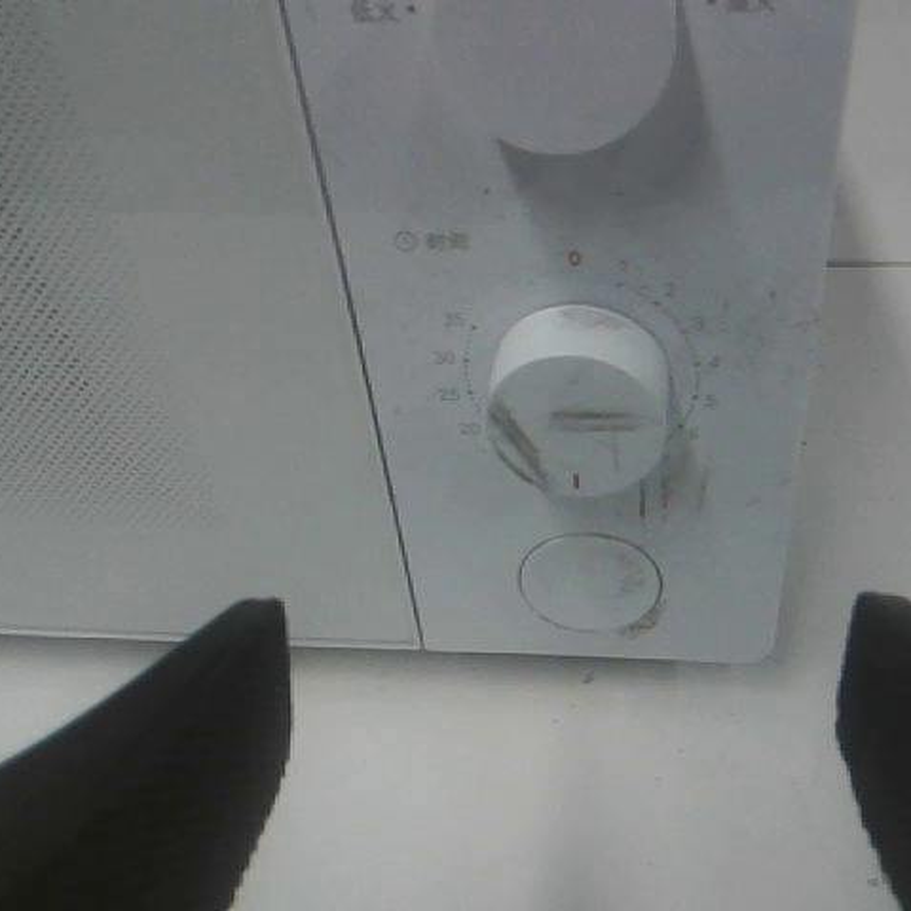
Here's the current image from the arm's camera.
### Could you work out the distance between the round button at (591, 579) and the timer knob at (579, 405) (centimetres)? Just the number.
6.7

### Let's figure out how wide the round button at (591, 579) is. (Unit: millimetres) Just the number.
35

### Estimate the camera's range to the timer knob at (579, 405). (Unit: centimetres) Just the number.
18.1

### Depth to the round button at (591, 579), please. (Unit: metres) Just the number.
0.233

